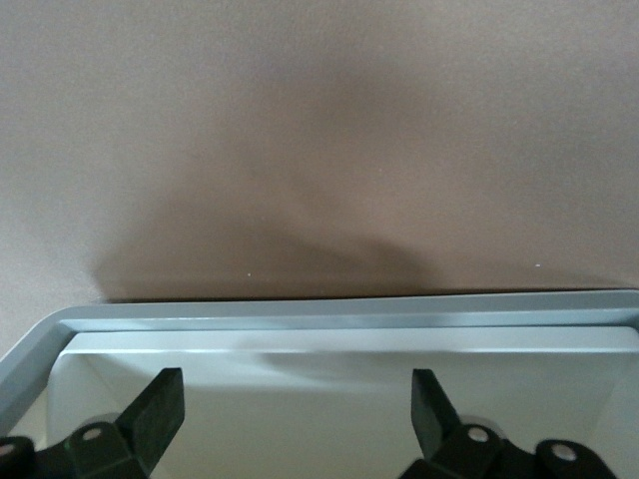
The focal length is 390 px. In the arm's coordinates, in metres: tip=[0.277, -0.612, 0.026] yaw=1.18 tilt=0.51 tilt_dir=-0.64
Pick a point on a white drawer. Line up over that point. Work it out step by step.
White drawer: at (329, 311)
Where the gripper would land: (302, 370)
Gap right in the image ≈ 0.011 m
Gap up in the image ≈ 0.023 m
Image right, in the arm's axes = (cos(yaw), sin(yaw)) = (cos(1.18), sin(1.18)) = (0.381, 0.925)
Image up, in the arm's axes = (-sin(yaw), cos(yaw)) = (-0.925, 0.381)
Move = gap right × image right + gap up × image up = 0.011 × (0.381, 0.925) + 0.023 × (-0.925, 0.381) = (-0.017, 0.019) m
Target = tip + move = (0.277, -0.612) + (-0.017, 0.019) = (0.260, -0.593) m
Length of the move = √((-0.017)² + 0.019²) = 0.025 m
Already lined up (within 0.02 m)? 0.025 ≥ 0.02, so no
